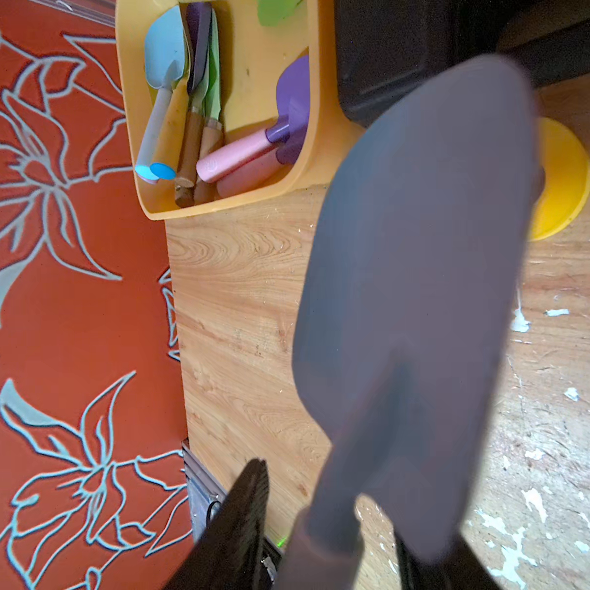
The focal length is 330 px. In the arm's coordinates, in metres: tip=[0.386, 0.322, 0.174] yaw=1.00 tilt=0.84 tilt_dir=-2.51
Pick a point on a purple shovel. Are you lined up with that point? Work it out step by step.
Purple shovel: at (238, 152)
Spot straight below the gripper: (517, 342)
Gap right in the image ≈ -0.258 m
Gap up in the image ≈ 0.126 m
Image right, in the arm's axes = (cos(yaw), sin(yaw)) = (cos(1.00), sin(1.00)) = (0.540, 0.841)
Image up, in the arm's axes = (-sin(yaw), cos(yaw)) = (-0.841, 0.540)
Move = gap right * image right + gap up * image up = -0.258 * (0.540, 0.841) + 0.126 * (-0.841, 0.540) = (-0.245, -0.149) m
Goal = tip + move = (0.386, 0.322) + (-0.245, -0.149) = (0.141, 0.173) m
Length of the move = sqrt((-0.245)^2 + (-0.149)^2) = 0.287 m
Lined up (within 0.02 m)? 0.287 >= 0.02, so no
